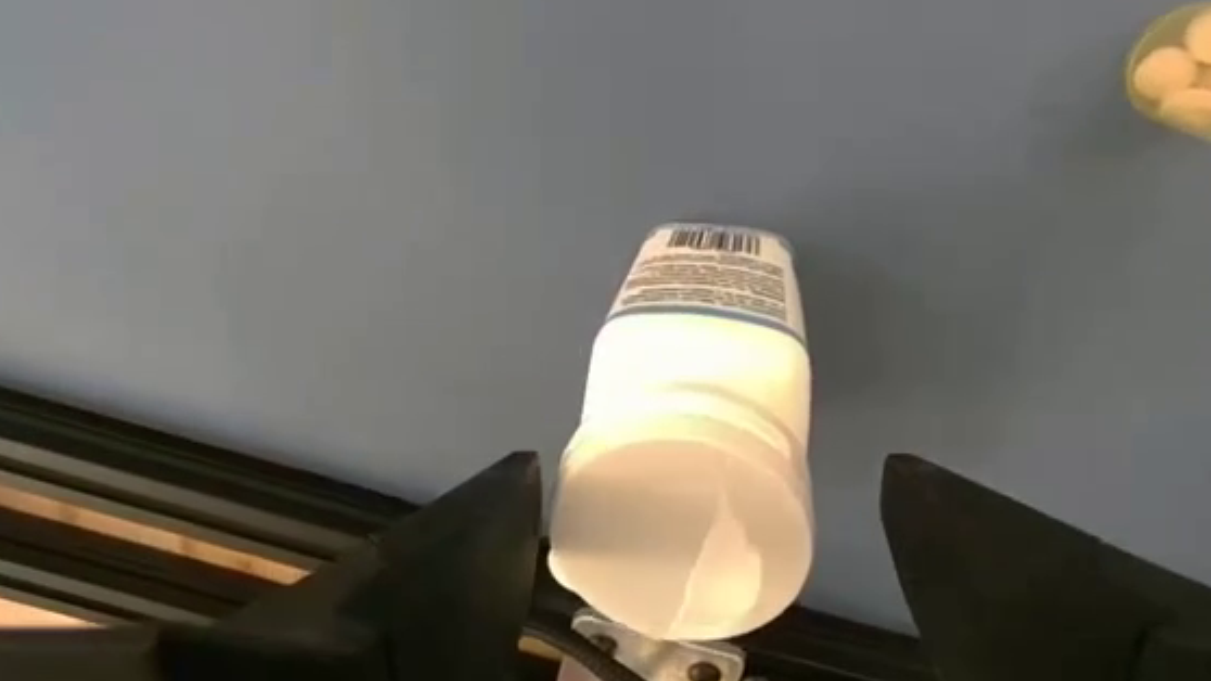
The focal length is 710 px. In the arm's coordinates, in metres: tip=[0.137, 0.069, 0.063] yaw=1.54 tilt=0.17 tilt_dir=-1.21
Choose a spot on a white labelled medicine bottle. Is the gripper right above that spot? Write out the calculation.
White labelled medicine bottle: at (689, 452)
Spot straight below the gripper: (715, 482)
Gap right in the picture ≈ -0.003 m
Gap up in the picture ≈ 0.012 m
Picture right, in the arm's axes = (cos(yaw), sin(yaw)) = (cos(1.54), sin(1.54)) = (0.031, 1.000)
Picture up, in the arm's axes = (-sin(yaw), cos(yaw)) = (-1.000, 0.031)
Move = gap right × picture right + gap up × picture up = -0.003 × (0.031, 1.000) + 0.012 × (-1.000, 0.031) = (-0.012, -0.003) m
Target = tip + move = (0.137, 0.069) + (-0.012, -0.003) = (0.125, 0.066) m
Distance to move = √((-0.012)² + (-0.003)²) = 0.012 m
Lined up (within 0.02 m)? 0.012 < 0.02, so yes
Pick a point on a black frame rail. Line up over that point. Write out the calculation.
Black frame rail: at (213, 508)
Spot straight below the gripper: (715, 482)
Gap right in the picture ≈ -0.157 m
Gap up in the picture ≈ -0.067 m
Picture right, in the arm's axes = (cos(yaw), sin(yaw)) = (cos(1.54), sin(1.54)) = (0.031, 1.000)
Picture up, in the arm's axes = (-sin(yaw), cos(yaw)) = (-1.000, 0.031)
Move = gap right × picture right + gap up × picture up = -0.157 × (0.031, 1.000) + (-0.067) × (-1.000, 0.031) = (0.062, -0.159) m
Target = tip + move = (0.137, 0.069) + (0.062, -0.159) = (0.199, -0.090) m
Distance to move = √(0.062² + (-0.159)²) = 0.171 m
Lined up before moving (within 0.02 m)? 0.171 ≥ 0.02, so no
